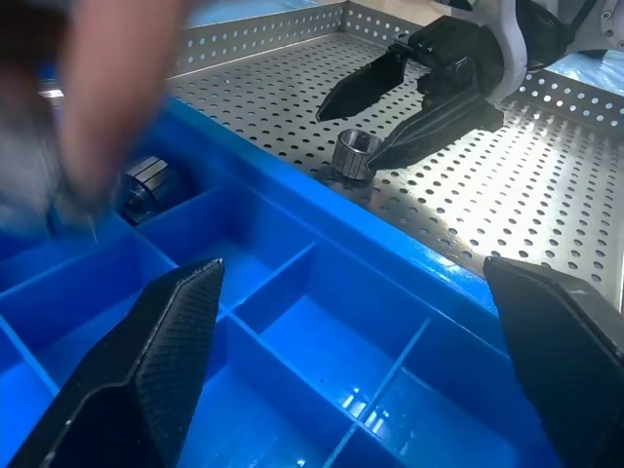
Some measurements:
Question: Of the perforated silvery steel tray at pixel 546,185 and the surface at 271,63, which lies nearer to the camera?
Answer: The perforated silvery steel tray at pixel 546,185

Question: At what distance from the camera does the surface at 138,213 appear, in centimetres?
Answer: About 20 centimetres

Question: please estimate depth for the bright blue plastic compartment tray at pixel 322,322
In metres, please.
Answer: About 0.19 metres

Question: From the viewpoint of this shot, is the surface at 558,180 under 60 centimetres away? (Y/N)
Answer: Y

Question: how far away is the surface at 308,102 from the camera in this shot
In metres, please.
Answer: About 0.38 metres

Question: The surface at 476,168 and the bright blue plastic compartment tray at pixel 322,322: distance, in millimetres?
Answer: About 233 millimetres

